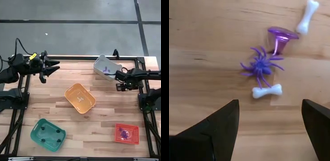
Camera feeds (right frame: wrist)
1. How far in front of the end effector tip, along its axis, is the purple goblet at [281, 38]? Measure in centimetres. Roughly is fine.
2 centimetres.
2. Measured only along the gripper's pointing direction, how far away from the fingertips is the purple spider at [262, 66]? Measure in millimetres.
15 millimetres.
